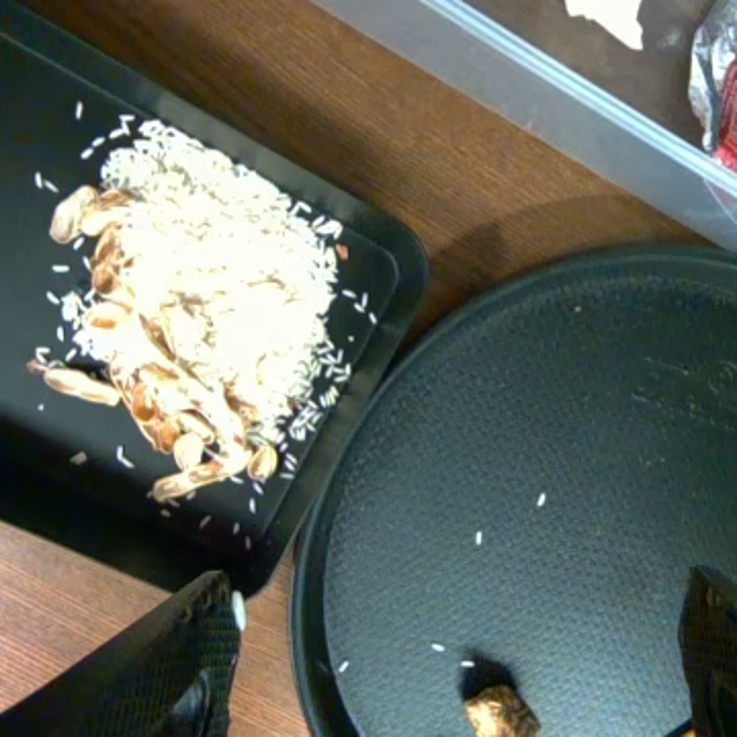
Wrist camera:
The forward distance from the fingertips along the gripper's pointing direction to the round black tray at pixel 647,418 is 236 millimetres.
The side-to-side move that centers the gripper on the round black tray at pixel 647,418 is 98 millimetres to the right.
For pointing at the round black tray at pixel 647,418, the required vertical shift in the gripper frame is down.
